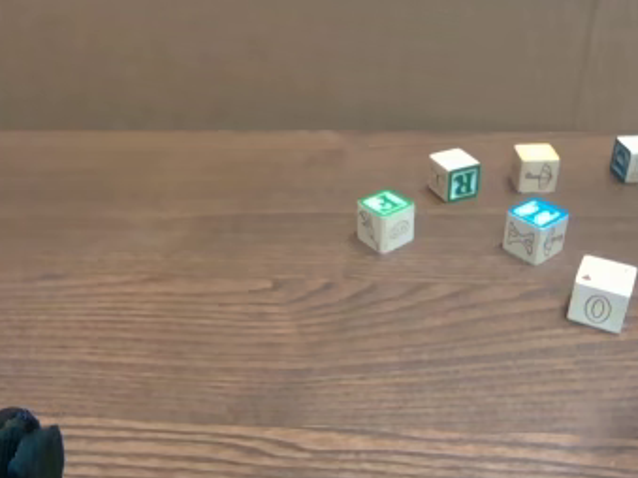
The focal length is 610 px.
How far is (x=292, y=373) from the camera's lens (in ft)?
1.10

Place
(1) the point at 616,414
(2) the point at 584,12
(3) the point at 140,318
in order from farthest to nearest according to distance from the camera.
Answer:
(2) the point at 584,12 > (3) the point at 140,318 > (1) the point at 616,414

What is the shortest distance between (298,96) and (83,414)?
392mm

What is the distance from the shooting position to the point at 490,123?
0.60 meters

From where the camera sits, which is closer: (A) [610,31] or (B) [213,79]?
(A) [610,31]

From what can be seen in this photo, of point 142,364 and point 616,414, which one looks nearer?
point 616,414

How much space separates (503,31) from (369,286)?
30.2 cm

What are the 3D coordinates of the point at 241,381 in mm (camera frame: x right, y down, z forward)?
(-41, 76, 333)

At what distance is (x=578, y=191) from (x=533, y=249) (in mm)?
116

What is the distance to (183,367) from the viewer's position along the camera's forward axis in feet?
1.13

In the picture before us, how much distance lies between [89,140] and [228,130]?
0.14 m

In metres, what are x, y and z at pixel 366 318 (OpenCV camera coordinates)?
(0.029, 0.048, 0.370)

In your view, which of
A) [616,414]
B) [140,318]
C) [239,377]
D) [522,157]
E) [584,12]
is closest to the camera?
[616,414]

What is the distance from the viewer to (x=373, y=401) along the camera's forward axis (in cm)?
31.5

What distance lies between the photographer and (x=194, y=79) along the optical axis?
2.050ft

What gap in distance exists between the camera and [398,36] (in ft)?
1.86

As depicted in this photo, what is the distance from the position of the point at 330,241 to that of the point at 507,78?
26.5cm

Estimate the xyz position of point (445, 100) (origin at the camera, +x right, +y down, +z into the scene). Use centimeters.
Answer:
(12.4, -13.6, 59.4)

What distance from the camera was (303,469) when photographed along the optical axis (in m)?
0.28

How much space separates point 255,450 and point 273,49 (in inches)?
16.29

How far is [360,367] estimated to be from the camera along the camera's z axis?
0.34m

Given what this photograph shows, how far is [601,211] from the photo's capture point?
457 mm

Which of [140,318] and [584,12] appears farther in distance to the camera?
[584,12]
